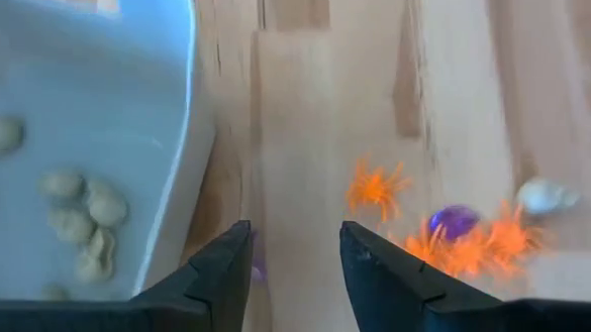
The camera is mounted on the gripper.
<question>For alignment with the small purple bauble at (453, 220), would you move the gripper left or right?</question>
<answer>right</answer>
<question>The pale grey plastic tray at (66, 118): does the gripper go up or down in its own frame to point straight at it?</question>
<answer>up</answer>
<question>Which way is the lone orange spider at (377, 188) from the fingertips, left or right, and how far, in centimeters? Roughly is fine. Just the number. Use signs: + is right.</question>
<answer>4</answer>
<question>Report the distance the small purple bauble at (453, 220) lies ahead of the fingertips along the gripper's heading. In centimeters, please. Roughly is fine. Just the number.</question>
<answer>5</answer>
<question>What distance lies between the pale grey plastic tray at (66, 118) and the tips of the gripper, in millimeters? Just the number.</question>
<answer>139</answer>
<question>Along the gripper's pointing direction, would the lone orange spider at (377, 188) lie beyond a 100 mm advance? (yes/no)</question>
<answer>No</answer>
